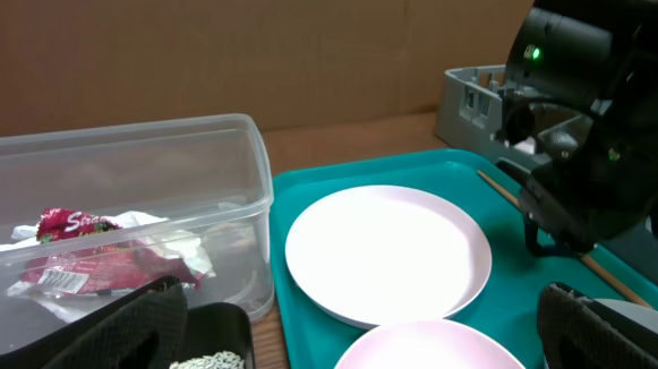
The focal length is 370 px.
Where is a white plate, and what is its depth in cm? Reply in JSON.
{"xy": [389, 249], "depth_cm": 35.8}
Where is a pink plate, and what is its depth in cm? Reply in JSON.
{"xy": [436, 344], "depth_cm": 23.3}
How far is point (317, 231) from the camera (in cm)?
36.8
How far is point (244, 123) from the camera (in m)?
0.380
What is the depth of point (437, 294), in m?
0.310
